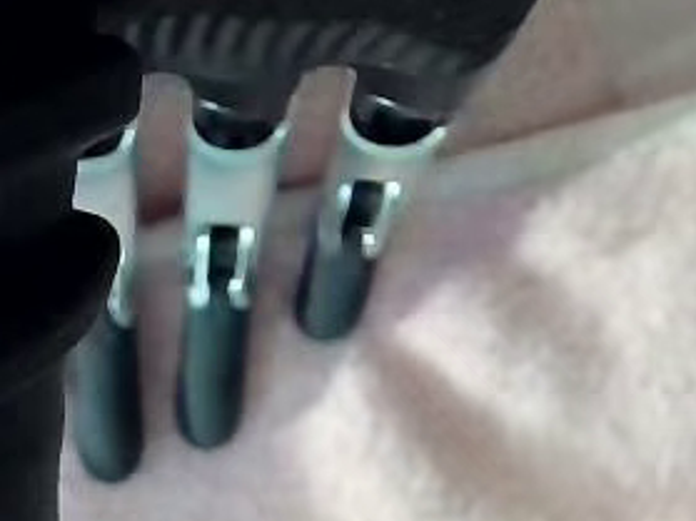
estimated 3D distance, the point at <415, 123> to the point at <320, 238> - 3 cm
the point at <328, 370> z distance from camera - 17 cm
depth excess of the point at <245, 352> over the point at <415, 123> - 2 cm
depth of the point at <130, 462> - 16 cm
range the point at <53, 397> to the point at <245, 352> - 10 cm
range the point at <130, 462> to the point at <48, 407> - 10 cm
the point at <53, 397> distance from lens - 6 cm
